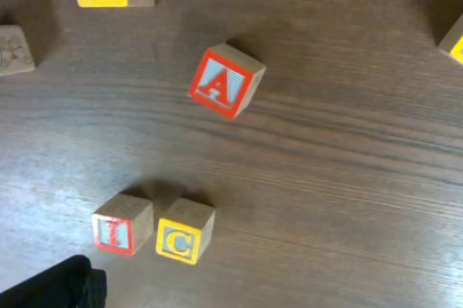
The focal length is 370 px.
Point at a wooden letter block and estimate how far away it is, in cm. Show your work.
Pixel: (187, 220)
Endpoints: (176, 259), (193, 201)
Apparent size = √((193 − 176)² + (259 − 201)²) = 60 px
Real size ≈ 4.0 cm
Depth = focal length × real size / apparent size = 370 × 4.0 / 60 = 24.7 cm
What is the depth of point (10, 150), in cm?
28.9
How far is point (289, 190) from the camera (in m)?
0.255
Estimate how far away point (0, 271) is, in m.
0.339
